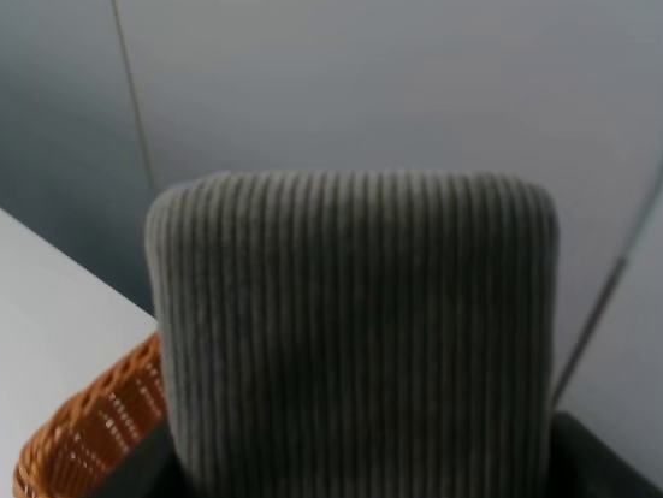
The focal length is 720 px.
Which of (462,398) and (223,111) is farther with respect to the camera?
(223,111)

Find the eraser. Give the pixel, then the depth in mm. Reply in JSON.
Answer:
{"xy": [353, 343], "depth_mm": 82}

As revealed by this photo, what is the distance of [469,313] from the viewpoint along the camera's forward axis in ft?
0.27

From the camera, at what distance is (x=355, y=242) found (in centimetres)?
8.1

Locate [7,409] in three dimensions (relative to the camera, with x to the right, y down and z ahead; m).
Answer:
(-0.211, 0.105, 0.480)

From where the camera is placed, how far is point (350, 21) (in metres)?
0.47

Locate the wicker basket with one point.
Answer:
(83, 440)

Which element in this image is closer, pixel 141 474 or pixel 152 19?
pixel 141 474

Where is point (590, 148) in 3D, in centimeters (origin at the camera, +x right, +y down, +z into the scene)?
(14.3, -5.6, 40.2)

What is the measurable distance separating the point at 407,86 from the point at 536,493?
1.331 feet

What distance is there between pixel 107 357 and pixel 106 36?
313 mm

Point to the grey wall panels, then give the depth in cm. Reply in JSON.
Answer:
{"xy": [324, 66], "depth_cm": 50.8}

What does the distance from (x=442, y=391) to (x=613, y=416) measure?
46.2 centimetres

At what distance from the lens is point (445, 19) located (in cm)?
42.2

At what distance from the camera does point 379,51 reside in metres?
0.47

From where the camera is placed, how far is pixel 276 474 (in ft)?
0.28

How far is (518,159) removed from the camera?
17.32 inches

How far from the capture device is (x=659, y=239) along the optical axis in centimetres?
40.3

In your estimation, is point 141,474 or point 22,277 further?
point 22,277
